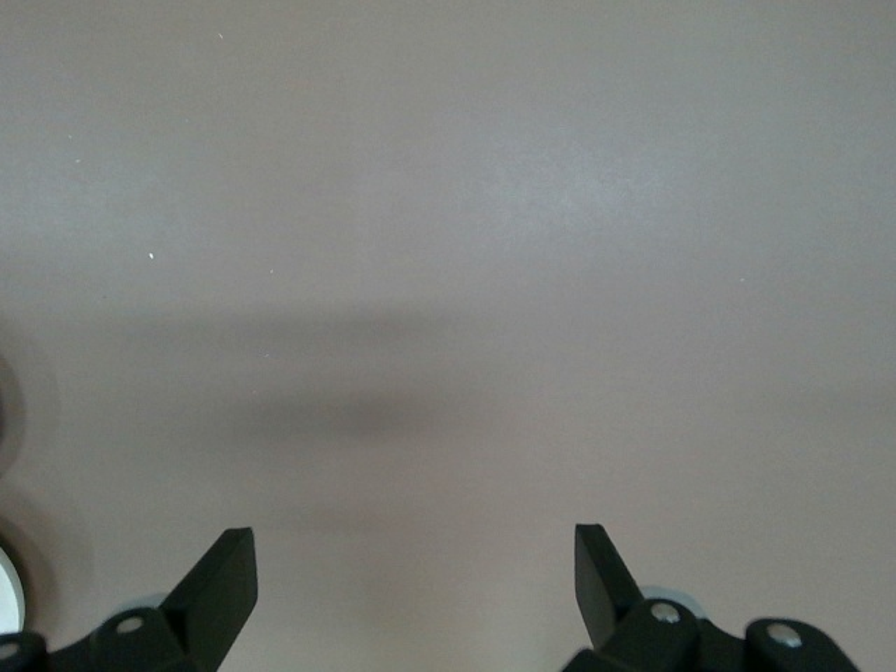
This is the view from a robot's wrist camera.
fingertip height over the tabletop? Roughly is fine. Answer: 361 mm
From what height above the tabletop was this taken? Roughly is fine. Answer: 511 mm
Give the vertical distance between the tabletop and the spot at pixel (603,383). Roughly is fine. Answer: 0 mm
